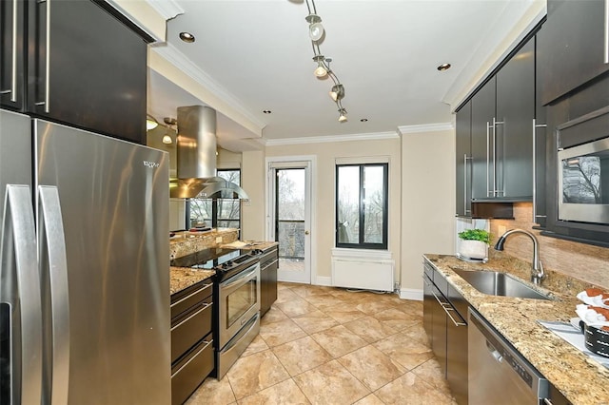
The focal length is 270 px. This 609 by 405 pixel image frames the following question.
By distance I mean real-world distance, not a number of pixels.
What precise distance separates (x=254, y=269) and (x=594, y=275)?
2.71 metres

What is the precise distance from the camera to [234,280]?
2.49 metres

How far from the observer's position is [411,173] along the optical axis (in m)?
4.18

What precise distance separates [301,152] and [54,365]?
4405 millimetres

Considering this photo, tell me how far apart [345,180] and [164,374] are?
3944mm

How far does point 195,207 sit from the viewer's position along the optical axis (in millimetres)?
4863

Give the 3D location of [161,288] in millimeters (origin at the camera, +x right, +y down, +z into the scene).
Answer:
(-740, 445, 1376)

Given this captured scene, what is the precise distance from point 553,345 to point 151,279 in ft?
5.91

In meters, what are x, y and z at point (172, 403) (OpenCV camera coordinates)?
(-0.88, 1.34, 1.78)

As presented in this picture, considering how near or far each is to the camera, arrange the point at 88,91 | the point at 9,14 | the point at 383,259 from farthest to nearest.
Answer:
the point at 383,259, the point at 88,91, the point at 9,14

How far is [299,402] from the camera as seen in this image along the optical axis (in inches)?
79.7

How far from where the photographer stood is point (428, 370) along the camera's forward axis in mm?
2398

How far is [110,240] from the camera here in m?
1.07

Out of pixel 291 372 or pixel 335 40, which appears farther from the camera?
pixel 291 372

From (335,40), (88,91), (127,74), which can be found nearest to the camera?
(88,91)

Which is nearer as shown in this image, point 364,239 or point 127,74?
point 127,74

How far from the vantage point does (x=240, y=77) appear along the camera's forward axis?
2506 millimetres

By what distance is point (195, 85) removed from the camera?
2453 millimetres

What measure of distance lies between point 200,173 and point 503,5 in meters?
2.74

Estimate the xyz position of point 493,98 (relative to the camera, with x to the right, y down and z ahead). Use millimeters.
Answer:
(1479, -816, 2086)

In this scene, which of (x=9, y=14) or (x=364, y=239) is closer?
(x=9, y=14)

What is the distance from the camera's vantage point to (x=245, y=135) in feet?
12.5

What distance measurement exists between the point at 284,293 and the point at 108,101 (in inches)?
149
